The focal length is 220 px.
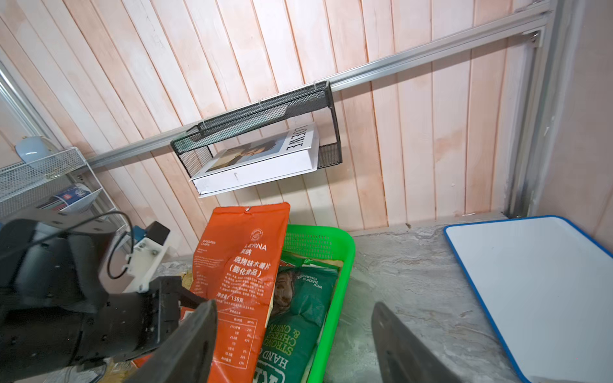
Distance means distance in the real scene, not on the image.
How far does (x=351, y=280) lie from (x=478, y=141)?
399mm

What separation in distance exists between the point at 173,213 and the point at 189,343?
789 mm

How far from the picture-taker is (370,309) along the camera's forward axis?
1.432 ft

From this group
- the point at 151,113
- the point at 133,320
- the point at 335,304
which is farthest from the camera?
the point at 151,113

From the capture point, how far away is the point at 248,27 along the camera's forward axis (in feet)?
1.475

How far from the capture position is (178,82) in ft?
1.724

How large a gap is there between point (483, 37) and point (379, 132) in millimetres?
224

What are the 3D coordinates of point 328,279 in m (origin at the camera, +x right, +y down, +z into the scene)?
(0.042, 0.161, 0.432)

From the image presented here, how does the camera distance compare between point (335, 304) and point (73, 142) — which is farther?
point (73, 142)

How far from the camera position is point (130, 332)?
0.210 metres

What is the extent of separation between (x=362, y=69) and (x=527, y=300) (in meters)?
0.464

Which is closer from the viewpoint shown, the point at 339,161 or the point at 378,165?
the point at 339,161

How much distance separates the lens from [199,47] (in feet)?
1.581

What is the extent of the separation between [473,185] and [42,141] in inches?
45.21

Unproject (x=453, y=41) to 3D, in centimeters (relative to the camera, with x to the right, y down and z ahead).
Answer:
(26.6, -25.4, 40.9)

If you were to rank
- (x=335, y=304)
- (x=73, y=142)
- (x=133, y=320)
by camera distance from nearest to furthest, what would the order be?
1. (x=133, y=320)
2. (x=335, y=304)
3. (x=73, y=142)

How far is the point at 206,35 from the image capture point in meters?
0.469

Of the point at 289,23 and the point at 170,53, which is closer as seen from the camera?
the point at 289,23

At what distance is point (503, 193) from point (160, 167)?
3.060 feet

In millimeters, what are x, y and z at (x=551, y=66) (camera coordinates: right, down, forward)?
(425, -203, 401)

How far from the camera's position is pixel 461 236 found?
0.500 metres

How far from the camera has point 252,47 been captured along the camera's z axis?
46.8cm

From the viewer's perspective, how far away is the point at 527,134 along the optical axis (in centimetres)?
46.7
